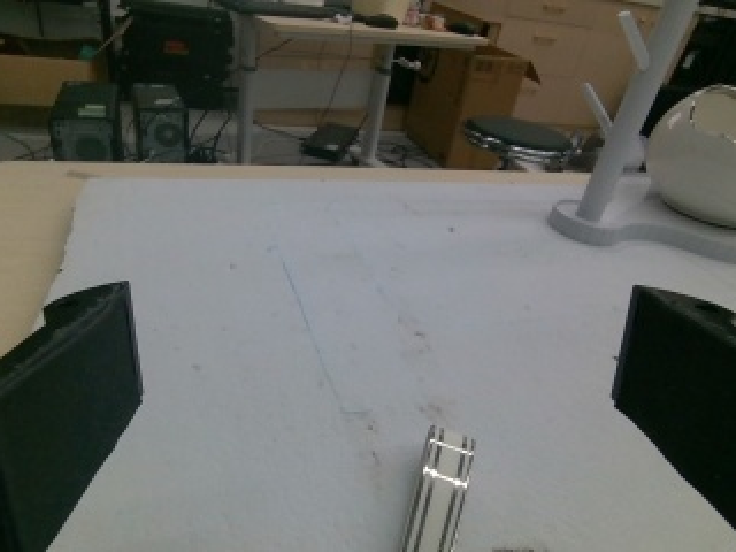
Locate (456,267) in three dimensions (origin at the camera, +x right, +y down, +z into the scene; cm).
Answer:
(6.0, -0.6, 35.1)

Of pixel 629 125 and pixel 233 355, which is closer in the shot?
pixel 233 355

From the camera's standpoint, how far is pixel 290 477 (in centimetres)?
19.1

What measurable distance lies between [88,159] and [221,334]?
134.2 cm

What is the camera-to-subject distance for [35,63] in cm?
207.8

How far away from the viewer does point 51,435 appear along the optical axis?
57 mm

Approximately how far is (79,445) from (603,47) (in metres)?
3.606

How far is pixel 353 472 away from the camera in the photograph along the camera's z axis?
0.649ft

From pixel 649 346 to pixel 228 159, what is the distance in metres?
2.040

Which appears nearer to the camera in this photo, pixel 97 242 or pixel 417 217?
pixel 97 242

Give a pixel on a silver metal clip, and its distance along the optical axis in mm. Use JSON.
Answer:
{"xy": [442, 484], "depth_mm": 175}

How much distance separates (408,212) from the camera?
1.359 feet

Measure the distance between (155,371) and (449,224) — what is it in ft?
0.865

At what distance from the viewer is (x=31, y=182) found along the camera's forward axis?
1.284 feet

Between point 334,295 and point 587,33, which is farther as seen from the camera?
point 587,33

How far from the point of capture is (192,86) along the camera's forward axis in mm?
2526

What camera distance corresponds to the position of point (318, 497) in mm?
186

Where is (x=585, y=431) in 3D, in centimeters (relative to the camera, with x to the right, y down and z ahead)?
(10.1, 7.2, 24.1)
